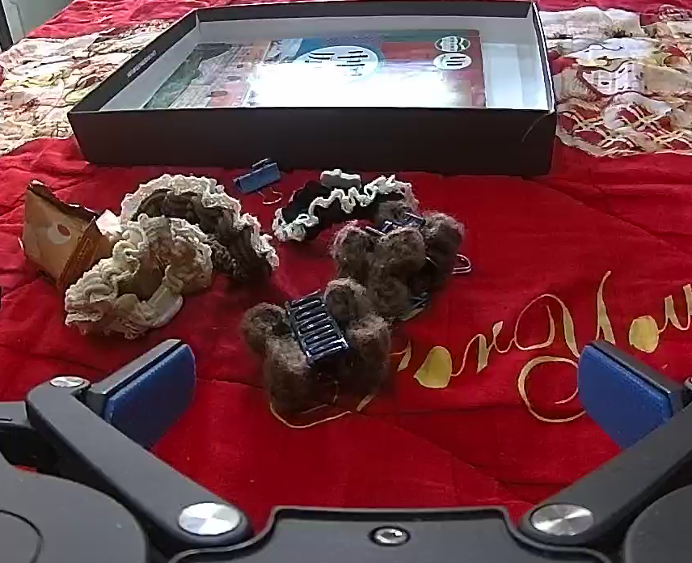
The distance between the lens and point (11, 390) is 252 mm.
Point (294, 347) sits 227 mm from the camera.
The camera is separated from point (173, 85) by 470 mm.
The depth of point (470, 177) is 338 mm.
